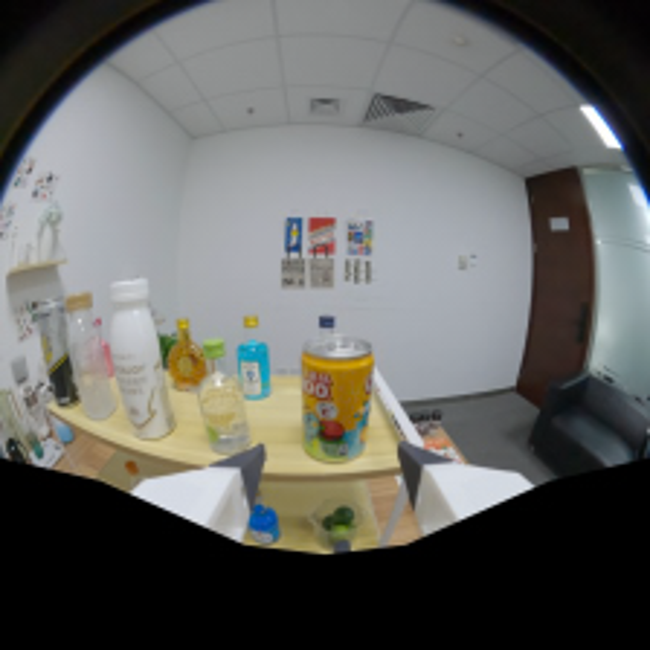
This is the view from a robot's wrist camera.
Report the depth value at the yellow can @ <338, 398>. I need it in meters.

0.17 meters

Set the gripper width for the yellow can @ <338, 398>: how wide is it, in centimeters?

5 centimeters

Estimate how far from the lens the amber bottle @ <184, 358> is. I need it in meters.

0.28 meters

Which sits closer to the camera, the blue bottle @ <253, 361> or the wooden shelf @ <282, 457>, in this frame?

the wooden shelf

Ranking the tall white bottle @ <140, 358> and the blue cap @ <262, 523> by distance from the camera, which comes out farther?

the blue cap

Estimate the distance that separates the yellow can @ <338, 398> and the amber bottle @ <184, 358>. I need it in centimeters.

22 centimeters

